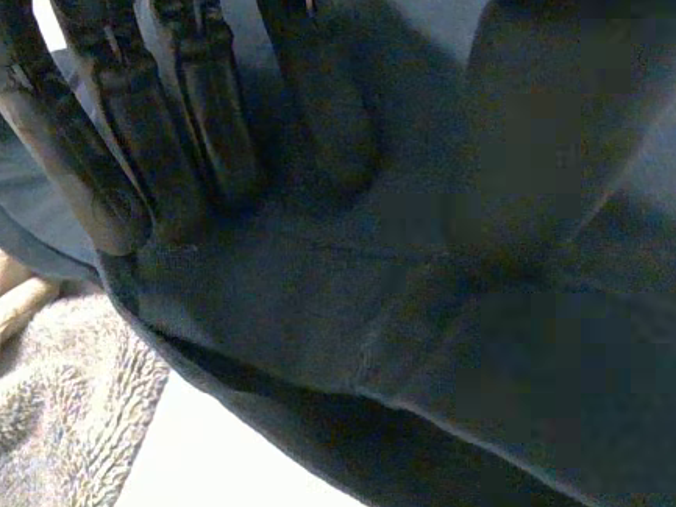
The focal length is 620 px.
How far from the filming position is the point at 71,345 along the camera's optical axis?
22.3 centimetres

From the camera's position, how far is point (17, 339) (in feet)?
0.77

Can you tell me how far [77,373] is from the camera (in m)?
0.21

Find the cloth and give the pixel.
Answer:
(484,393)

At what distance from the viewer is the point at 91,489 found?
195mm

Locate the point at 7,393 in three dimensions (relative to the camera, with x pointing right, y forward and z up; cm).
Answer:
(-12.0, 21.1, -5.1)

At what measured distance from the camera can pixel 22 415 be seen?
0.674 ft

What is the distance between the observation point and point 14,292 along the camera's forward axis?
0.24 m

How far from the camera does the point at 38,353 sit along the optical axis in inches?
8.84

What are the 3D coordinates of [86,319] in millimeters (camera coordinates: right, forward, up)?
(-98, 231, -26)

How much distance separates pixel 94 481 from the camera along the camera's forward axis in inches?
7.71
